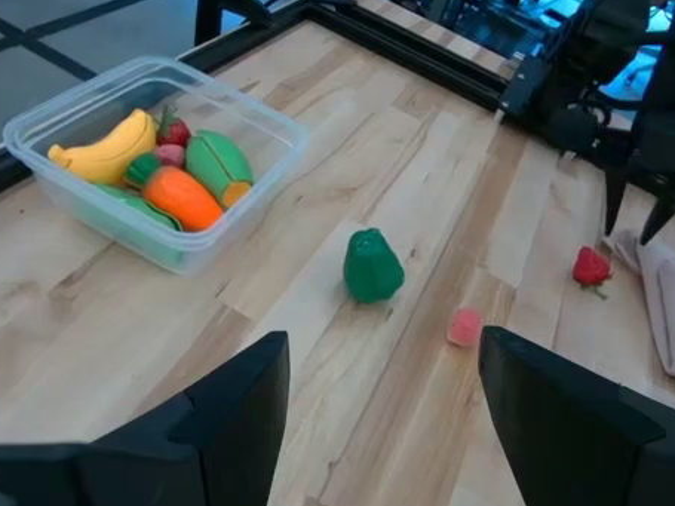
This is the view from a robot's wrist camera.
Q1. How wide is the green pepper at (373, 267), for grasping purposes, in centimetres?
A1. 4 centimetres

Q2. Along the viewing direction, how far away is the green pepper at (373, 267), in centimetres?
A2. 37 centimetres

